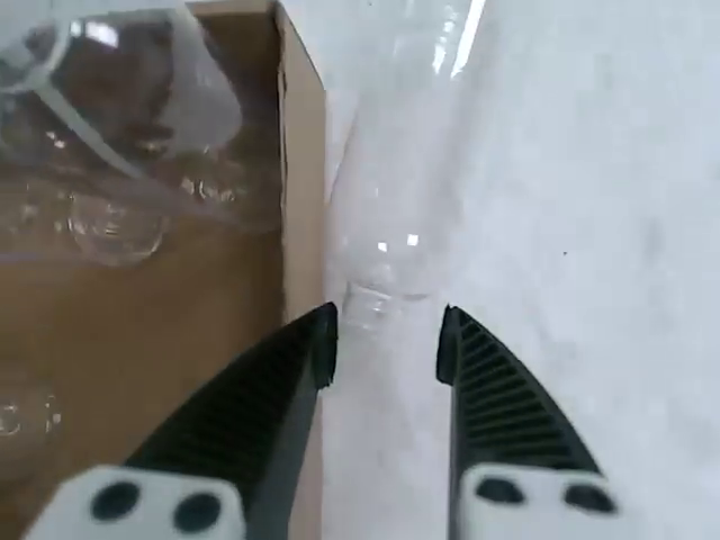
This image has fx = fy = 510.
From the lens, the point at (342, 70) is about 0.21 metres away.
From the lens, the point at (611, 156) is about 0.18 metres away.
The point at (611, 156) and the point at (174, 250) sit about 0.17 metres from each other.
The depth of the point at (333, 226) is 0.20 metres.
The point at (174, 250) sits 0.20 metres from the camera.
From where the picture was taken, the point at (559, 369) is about 0.18 metres away.
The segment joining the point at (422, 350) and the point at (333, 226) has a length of 0.06 metres.
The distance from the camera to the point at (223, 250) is 0.20 metres.
